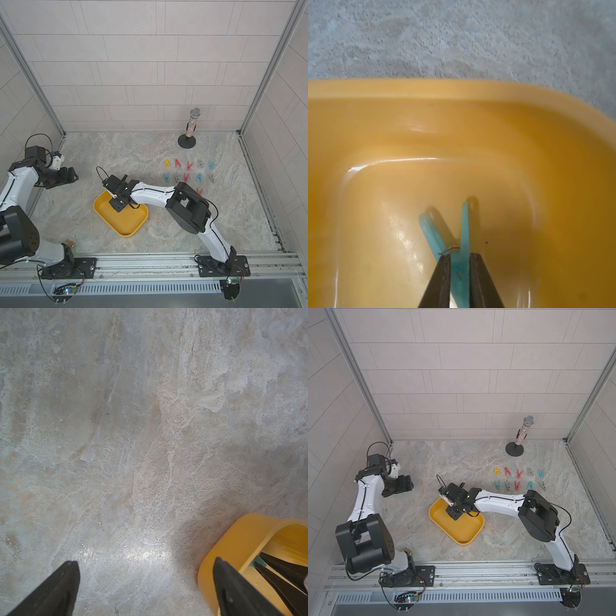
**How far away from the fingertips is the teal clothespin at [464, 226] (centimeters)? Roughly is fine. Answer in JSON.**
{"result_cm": 2}

